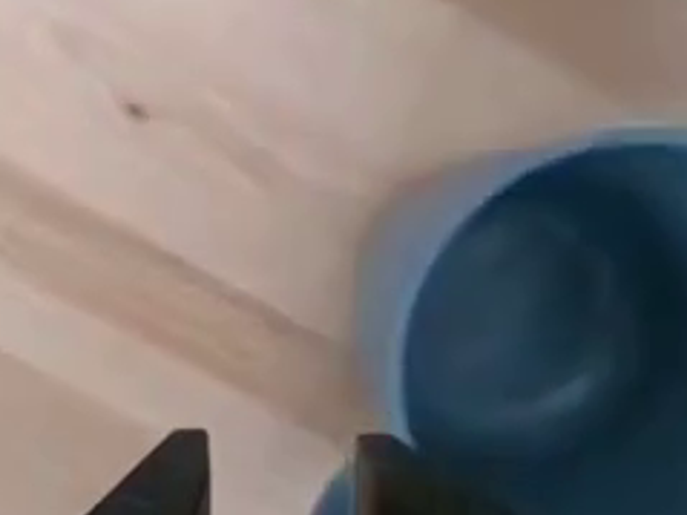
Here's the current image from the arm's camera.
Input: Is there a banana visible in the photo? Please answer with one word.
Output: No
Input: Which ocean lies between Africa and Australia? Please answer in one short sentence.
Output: The Indian Ocean lies between Africa and Australia.
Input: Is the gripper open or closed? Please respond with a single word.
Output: Open
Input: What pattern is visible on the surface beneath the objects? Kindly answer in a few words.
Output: Wood grain with a dark knot
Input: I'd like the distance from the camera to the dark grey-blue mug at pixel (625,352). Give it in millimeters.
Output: The dark grey-blue mug at pixel (625,352) sits 266 millimetres from the camera.
